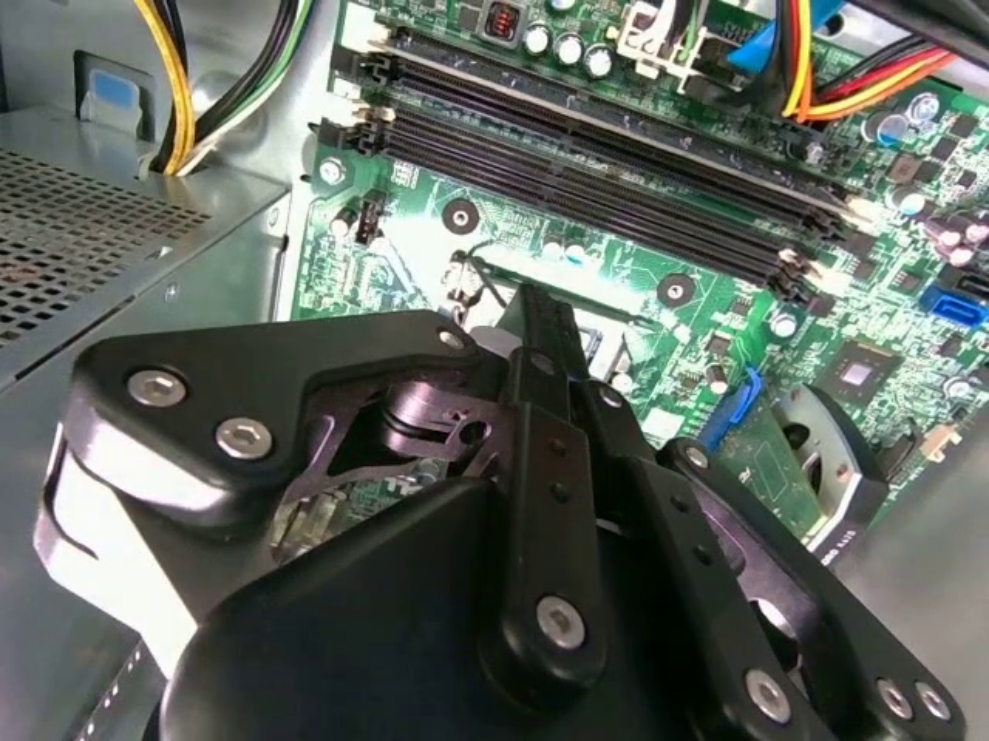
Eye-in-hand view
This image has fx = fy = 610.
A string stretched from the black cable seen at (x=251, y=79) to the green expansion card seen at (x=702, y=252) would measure 144 millimeters.
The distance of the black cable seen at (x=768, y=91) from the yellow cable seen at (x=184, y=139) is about 155 millimeters.
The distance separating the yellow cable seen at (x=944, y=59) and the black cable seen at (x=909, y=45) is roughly 8 millimeters.
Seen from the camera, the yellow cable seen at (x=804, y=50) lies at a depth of 125 millimeters.
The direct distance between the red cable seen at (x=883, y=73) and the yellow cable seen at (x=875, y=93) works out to 5 millimeters.
